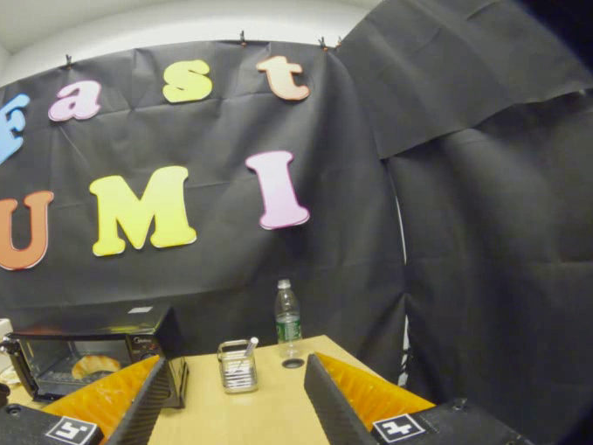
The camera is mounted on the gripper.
ok so pixel column 337, row 146 and pixel column 290, row 277, which one is further away from the camera in this shot
Answer:
pixel column 337, row 146
If you measured from the camera, would pixel column 316, row 63 or pixel column 78, row 73 be closer?
Answer:
pixel column 78, row 73
From the camera, how far is pixel column 98, row 121 in centimetres? Leave out the unit.
Answer:
79.6
What's the depth to pixel column 281, row 334 in centimetres? Leave out the unit.
Answer:
65.2
How far is pixel column 98, row 121 away from pixel column 281, row 334 in centimetres? Leave out the unit.
Answer:
104.7
